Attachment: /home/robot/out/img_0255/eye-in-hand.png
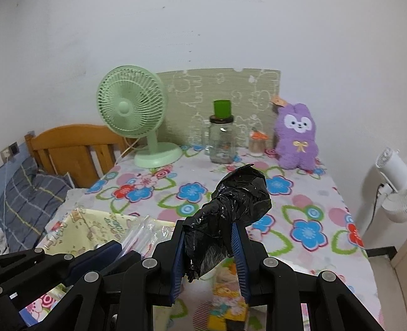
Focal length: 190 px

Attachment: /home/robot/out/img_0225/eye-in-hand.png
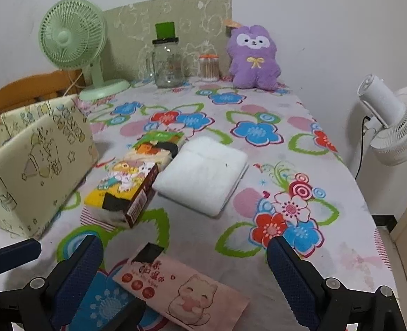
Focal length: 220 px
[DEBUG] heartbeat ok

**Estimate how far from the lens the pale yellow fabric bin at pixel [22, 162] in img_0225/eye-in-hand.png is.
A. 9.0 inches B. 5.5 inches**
B. 5.5 inches

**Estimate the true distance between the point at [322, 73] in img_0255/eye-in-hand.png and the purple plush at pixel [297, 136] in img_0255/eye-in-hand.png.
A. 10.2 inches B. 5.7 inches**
A. 10.2 inches

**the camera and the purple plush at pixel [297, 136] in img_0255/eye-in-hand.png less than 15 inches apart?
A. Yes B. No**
B. No

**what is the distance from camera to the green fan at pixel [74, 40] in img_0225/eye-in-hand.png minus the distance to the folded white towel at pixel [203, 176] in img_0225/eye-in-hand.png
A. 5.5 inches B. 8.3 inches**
B. 8.3 inches

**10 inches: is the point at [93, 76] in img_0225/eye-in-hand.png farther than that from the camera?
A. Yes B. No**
A. Yes

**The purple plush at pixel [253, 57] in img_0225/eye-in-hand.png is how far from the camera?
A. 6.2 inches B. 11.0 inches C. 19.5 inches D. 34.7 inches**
C. 19.5 inches

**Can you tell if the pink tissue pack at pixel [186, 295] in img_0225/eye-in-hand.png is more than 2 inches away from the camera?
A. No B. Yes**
B. Yes

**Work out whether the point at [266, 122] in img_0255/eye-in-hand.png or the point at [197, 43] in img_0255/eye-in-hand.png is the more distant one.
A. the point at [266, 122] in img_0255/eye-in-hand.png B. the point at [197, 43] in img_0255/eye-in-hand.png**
A. the point at [266, 122] in img_0255/eye-in-hand.png

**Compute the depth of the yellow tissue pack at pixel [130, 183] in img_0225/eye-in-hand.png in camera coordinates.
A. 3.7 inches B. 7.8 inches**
B. 7.8 inches

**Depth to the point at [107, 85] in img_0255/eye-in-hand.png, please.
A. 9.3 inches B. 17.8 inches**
B. 17.8 inches

